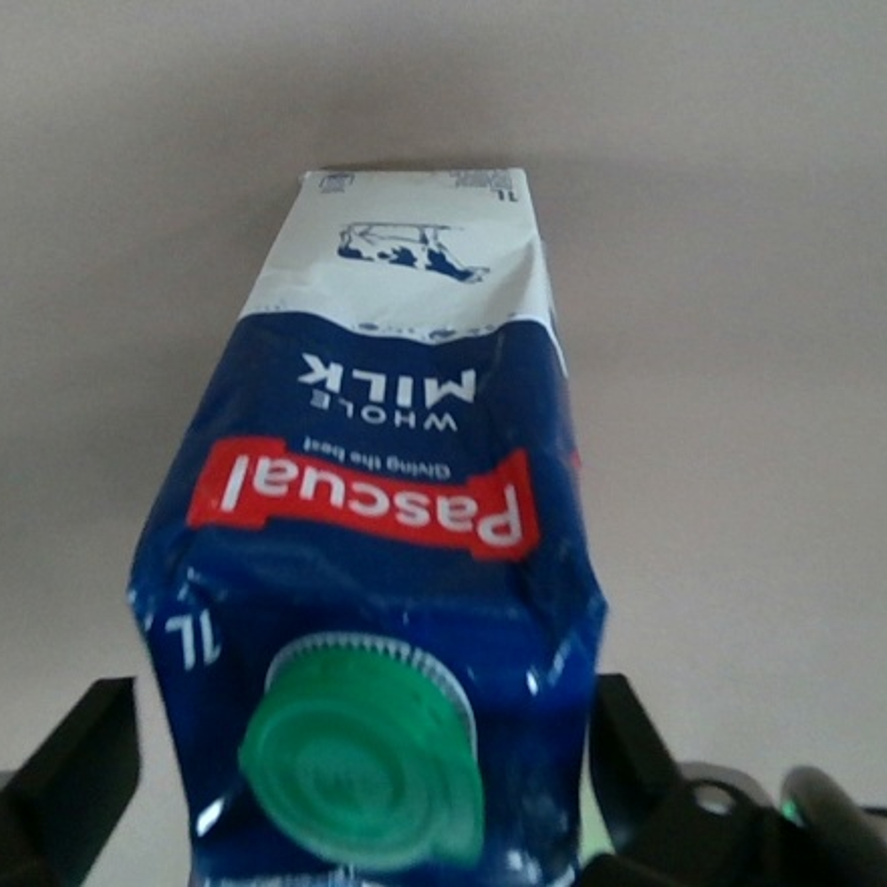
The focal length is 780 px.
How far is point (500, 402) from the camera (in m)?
0.150
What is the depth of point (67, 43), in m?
0.249
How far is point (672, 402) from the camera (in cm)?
31.2
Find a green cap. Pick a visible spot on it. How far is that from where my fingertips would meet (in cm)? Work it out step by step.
Where the fingertips would meet: pixel (362, 690), depth ≈ 16.4 cm
Green cap: pixel (361, 758), depth ≈ 10.4 cm
Ahead = object depth - fingertip depth = 10.4 - 16.4 = -6.0 cm
Right of the fingertips ≈ 0.4 cm
Down from the fingertips ≈ -1.2 cm
Total distance = sqrt(ahead^2 + right^2 + down^2) = sqrt((-6.0)^2 + 0.4^2 + (-1.2)^2) = 6.1 cm
